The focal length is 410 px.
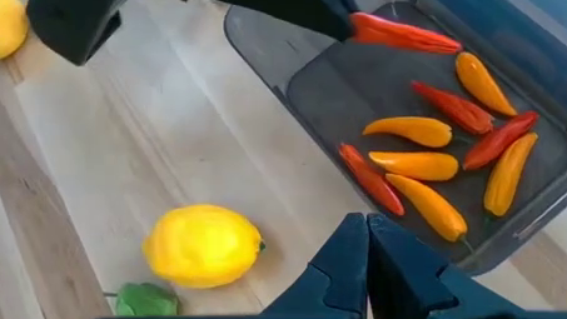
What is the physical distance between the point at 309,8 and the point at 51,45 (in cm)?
10.2

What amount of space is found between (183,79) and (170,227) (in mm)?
140

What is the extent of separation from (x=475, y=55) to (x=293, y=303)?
0.258 m

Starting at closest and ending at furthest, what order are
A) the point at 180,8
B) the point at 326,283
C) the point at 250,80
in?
1. the point at 326,283
2. the point at 250,80
3. the point at 180,8

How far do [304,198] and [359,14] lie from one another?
4.95 inches

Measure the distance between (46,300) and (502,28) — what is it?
356 mm

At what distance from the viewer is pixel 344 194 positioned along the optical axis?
26.3 cm

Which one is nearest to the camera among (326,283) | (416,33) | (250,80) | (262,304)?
(326,283)

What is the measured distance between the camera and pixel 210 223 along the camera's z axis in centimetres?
23.8

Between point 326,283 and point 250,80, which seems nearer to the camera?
point 326,283

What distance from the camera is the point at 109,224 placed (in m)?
0.308

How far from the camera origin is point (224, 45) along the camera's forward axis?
0.334 metres

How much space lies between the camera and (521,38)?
22.8 cm

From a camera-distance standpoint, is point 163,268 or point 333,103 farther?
point 333,103

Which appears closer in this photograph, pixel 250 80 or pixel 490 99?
pixel 490 99

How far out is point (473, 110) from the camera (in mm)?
242

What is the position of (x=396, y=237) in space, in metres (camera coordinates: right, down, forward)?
(0.024, 0.017, 0.085)

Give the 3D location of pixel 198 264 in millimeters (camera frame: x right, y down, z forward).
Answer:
(-46, 58, 230)

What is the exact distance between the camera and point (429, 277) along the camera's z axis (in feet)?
0.219

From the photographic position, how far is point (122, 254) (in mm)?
296

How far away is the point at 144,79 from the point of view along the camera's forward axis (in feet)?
1.135

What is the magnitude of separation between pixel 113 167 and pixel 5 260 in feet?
0.336

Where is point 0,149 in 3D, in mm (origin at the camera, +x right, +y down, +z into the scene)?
(-232, -8, 364)
